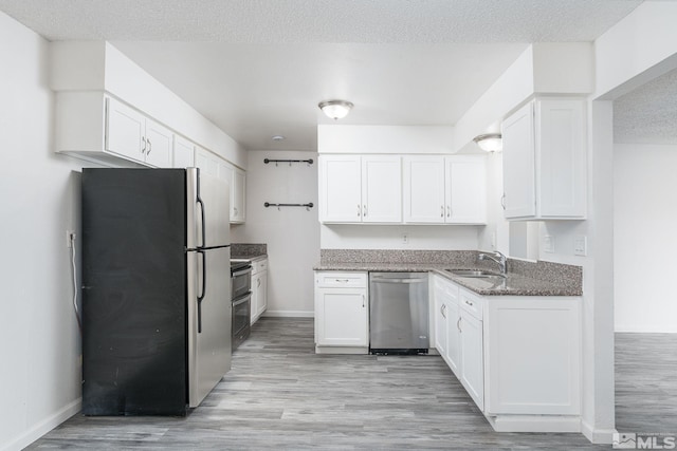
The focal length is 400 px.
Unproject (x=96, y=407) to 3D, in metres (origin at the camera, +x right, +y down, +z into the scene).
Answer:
(-1.60, 1.20, 2.67)

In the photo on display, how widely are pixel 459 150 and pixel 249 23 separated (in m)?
2.76

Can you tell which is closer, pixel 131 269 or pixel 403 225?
pixel 131 269

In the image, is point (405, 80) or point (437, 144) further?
point (437, 144)

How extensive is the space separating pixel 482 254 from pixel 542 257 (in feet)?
4.76

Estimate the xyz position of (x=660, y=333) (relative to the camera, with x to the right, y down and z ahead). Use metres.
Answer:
(3.81, 1.28, 4.77)

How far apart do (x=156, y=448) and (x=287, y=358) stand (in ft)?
5.68

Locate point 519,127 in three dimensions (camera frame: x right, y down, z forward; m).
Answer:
(1.24, -0.67, 2.76)

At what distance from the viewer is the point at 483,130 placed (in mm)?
3469

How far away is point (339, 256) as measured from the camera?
477cm

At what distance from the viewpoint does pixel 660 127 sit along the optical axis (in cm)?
414

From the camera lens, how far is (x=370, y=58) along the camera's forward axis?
274 cm

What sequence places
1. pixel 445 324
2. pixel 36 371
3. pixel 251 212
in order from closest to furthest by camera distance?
pixel 36 371
pixel 445 324
pixel 251 212

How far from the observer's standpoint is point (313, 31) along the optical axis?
2299 millimetres

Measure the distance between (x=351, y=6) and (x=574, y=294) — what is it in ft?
6.98

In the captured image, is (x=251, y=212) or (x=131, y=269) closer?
(x=131, y=269)

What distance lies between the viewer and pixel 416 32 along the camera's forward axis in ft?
7.57

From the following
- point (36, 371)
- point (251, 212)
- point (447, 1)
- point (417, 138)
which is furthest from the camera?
point (251, 212)

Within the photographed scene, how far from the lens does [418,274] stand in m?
4.08

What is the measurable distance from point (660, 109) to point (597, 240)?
2.06 meters

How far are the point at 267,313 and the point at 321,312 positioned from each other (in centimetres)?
194

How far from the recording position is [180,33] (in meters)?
2.33

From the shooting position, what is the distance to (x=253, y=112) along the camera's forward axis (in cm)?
397
